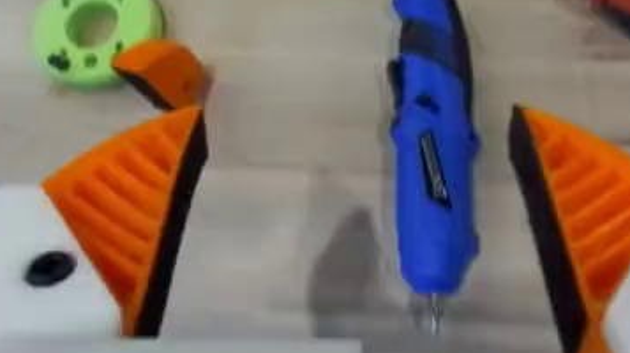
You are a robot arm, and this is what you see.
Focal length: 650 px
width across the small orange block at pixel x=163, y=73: 0.041 metres.
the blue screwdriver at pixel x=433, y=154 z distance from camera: 0.387 metres.
